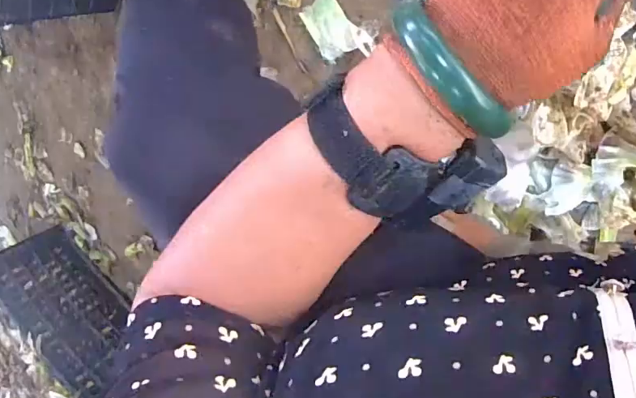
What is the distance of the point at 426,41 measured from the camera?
7.36 inches

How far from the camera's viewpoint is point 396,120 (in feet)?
0.653

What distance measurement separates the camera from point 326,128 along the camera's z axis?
21.5cm

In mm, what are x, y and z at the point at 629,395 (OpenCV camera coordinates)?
(109, 79, 149)

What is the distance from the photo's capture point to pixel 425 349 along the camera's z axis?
0.617ft

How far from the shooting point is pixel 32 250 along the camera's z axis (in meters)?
0.786

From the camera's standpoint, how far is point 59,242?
2.725 feet

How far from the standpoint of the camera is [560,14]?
149mm

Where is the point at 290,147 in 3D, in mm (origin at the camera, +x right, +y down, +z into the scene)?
(-13, -23, 229)

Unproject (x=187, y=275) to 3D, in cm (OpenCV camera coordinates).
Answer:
(-6.6, 3.8, 24.2)

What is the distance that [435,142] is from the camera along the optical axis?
0.664ft

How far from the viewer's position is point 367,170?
211 millimetres
